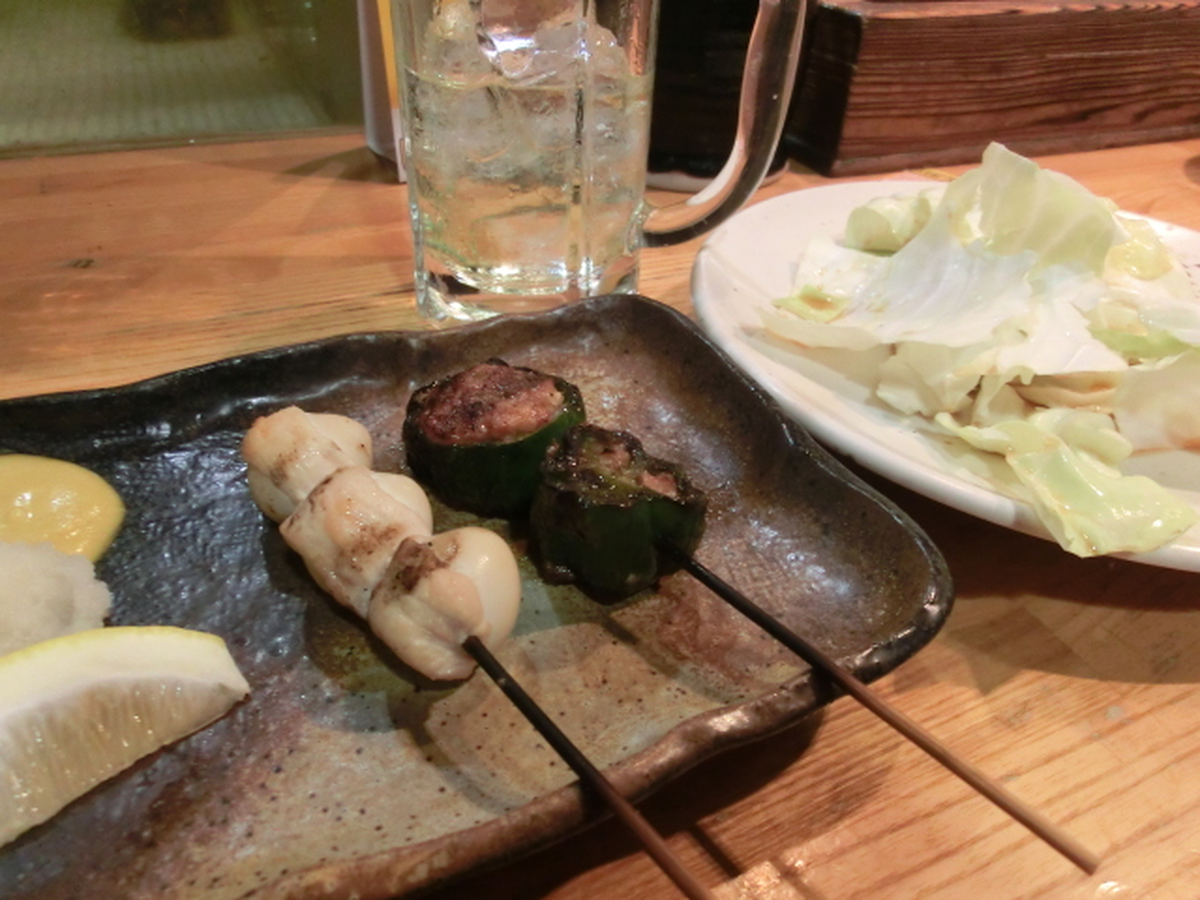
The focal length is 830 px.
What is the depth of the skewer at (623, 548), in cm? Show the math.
Edges: (411, 394), (1096, 864)
Physical span ≈ 15.9 cm
Span in the image = √((1096 − 411)² + (864 − 394)²) = 831 px
Depth = focal length × physical span ÷ span in the image = 830 × 15.9 ÷ 831 = 15.9 cm
